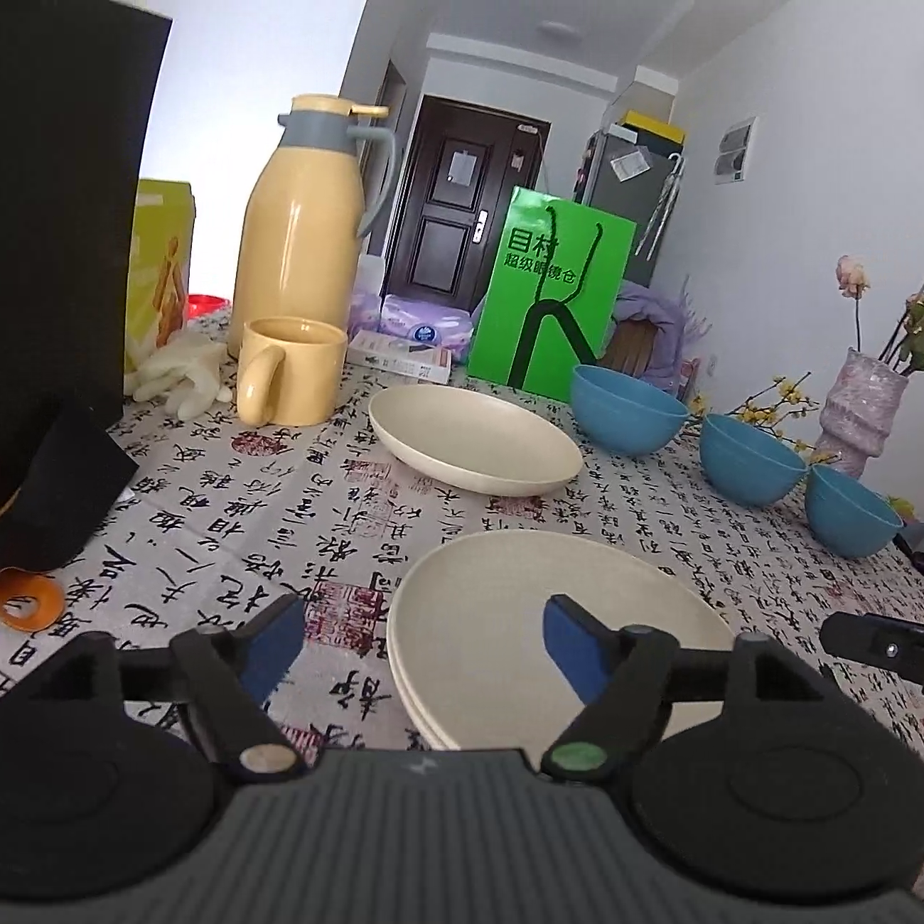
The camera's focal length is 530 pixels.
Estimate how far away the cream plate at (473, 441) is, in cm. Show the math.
True size ≈ 19.7 cm
Edge pixels: (368, 411), (578, 471)
Size in pixels = √((578 - 368)² + (471 - 411)²) = 218 px
Distance from the camera = focal length · true size / size in pixels = 530 · 19.7 / 218 = 47.9 cm
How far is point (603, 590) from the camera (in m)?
0.315
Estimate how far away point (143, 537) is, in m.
0.286
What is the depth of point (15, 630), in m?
0.195
